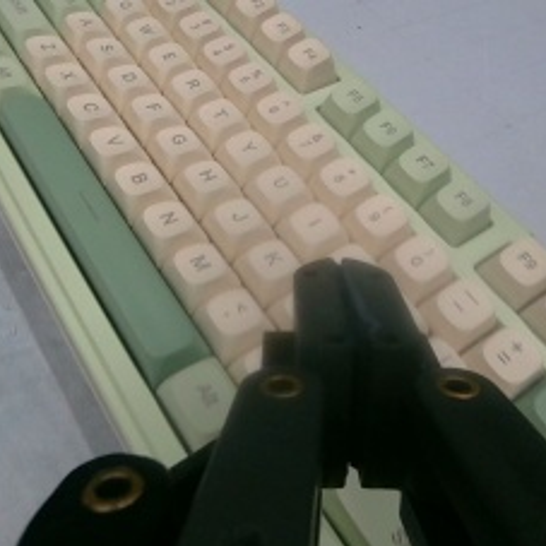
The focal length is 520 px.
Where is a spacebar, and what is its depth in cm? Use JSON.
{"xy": [155, 330], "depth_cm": 13.8}
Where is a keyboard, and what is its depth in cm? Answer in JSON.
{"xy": [198, 159], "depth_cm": 17.6}
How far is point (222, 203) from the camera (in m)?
0.167
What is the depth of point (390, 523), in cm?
11.9
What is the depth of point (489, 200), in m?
0.169
